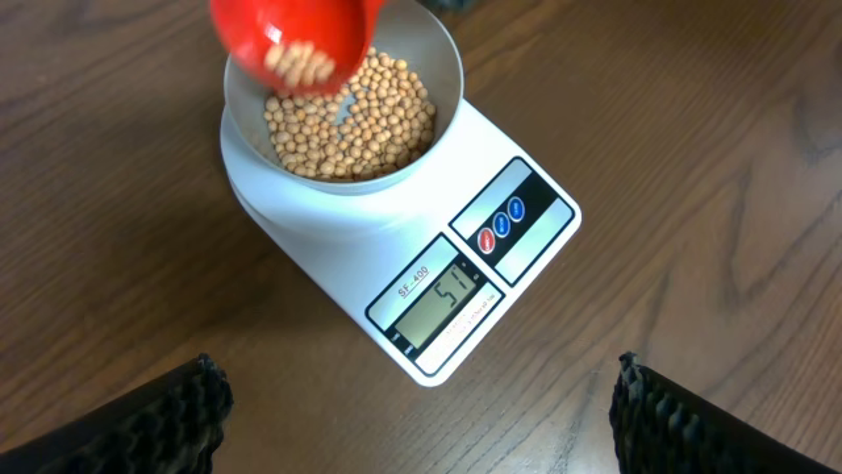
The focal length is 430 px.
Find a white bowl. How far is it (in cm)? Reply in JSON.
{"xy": [413, 37], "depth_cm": 24.3}
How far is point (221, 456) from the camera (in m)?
0.239
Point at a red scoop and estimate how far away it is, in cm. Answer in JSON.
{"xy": [258, 24], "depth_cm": 18.3}
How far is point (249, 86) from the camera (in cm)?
23.0
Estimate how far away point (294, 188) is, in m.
0.228
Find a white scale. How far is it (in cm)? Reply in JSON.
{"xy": [425, 252], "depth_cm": 25.8}
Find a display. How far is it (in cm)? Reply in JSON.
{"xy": [451, 289], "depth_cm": 25.6}
